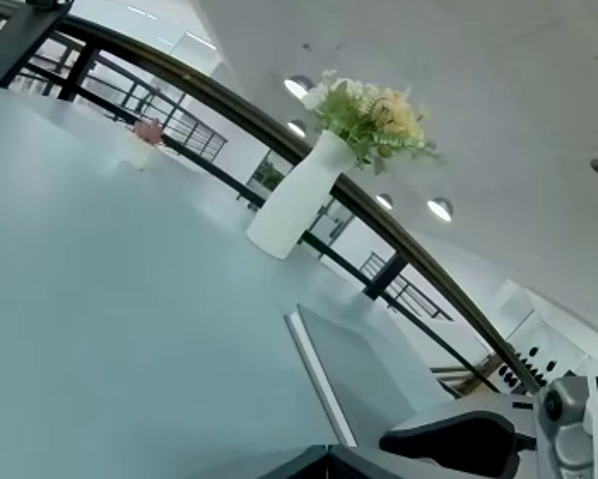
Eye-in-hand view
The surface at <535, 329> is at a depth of 14ft.
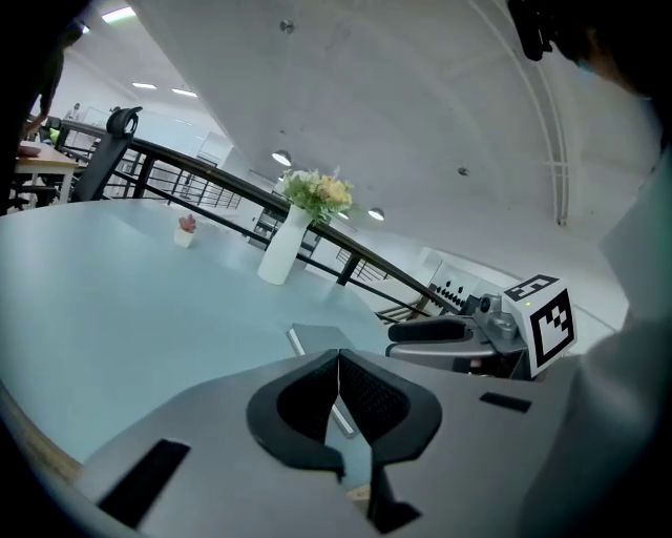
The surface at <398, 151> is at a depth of 9ft.
